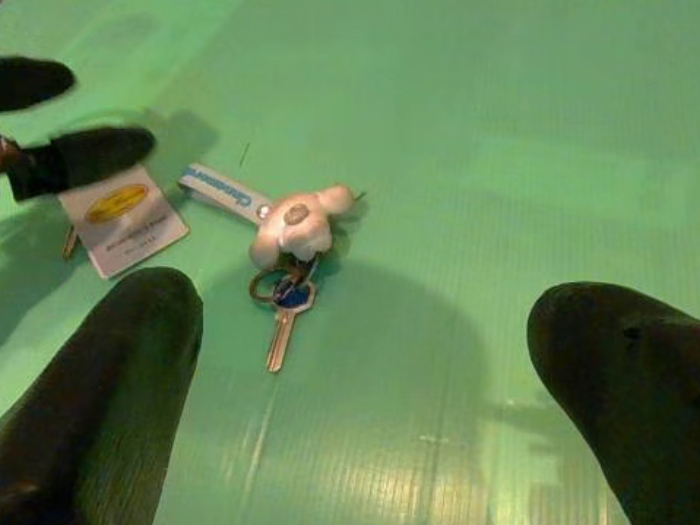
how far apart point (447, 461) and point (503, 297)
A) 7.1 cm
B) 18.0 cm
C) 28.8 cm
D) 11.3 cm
A) 7.1 cm
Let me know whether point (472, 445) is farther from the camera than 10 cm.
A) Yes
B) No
A) Yes
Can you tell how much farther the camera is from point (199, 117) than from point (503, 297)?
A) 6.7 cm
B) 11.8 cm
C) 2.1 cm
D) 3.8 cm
B) 11.8 cm
